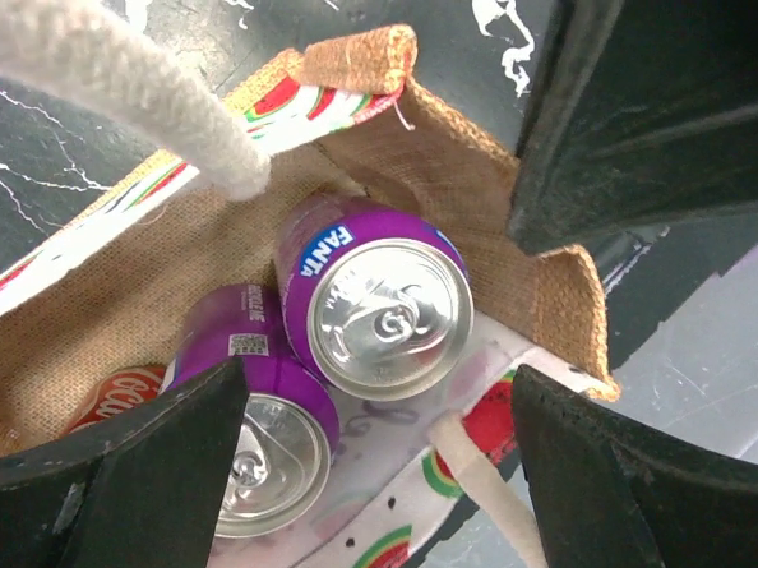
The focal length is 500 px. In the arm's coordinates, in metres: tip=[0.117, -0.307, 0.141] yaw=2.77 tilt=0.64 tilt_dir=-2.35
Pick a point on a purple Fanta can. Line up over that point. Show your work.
Purple Fanta can: at (388, 313)
Spot straight below the gripper: (368, 362)
Offset right in the image ≈ 0.006 m
Offset up in the image ≈ 0.016 m
Image right, in the arm's axes = (cos(yaw), sin(yaw)) = (cos(2.77), sin(2.77)) = (-0.932, 0.363)
Image up, in the arm's axes = (-sin(yaw), cos(yaw)) = (-0.363, -0.932)
Move = offset right × image right + offset up × image up = 0.006 × (-0.932, 0.363) + 0.016 × (-0.363, -0.932) = (-0.011, -0.013) m
Target = tip + move = (0.117, -0.307) + (-0.011, -0.013) = (0.106, -0.320) m
Length of the move = √((-0.011)² + (-0.013)²) = 0.017 m
Lined up before the move (within 0.02 m)? 0.017 < 0.02, so yes
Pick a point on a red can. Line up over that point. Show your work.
Red can: at (116, 389)
Spot straight below the gripper: (368, 362)
Offset right in the image ≈ -0.095 m
Offset up in the image ≈ -0.038 m
Image right, in the arm's axes = (cos(yaw), sin(yaw)) = (cos(2.77), sin(2.77)) = (-0.932, 0.363)
Image up, in the arm's axes = (-sin(yaw), cos(yaw)) = (-0.363, -0.932)
Move = offset right × image right + offset up × image up = -0.095 × (-0.932, 0.363) + (-0.038) × (-0.363, -0.932) = (0.102, 0.001) m
Target = tip + move = (0.117, -0.307) + (0.102, 0.001) = (0.219, -0.306) m
Length of the move = √(0.102² + 0.001²) = 0.102 m
Lined up before the move (within 0.02 m)? 0.102 ≥ 0.02, so no
